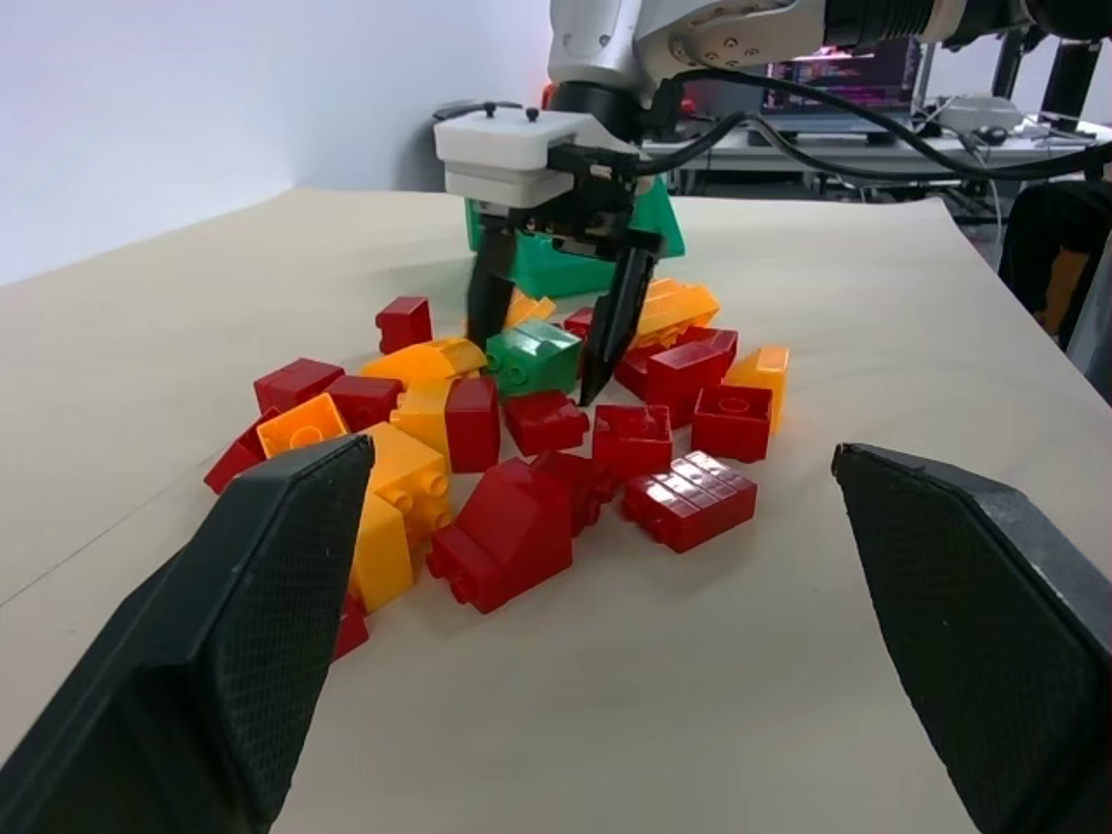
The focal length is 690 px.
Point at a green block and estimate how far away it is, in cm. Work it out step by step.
Location: (534, 355)
Edge pixels: (491, 361), (579, 354)
Apparent size = √((579 − 491)² + (361 − 354)²) = 88 px
True size ≈ 4.1 cm
Distance from the camera = focal length × true size ÷ apparent size = 690 × 4.1 ÷ 88 = 32.1 cm
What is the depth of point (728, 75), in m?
0.30
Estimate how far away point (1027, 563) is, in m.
0.07
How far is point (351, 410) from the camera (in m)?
0.28
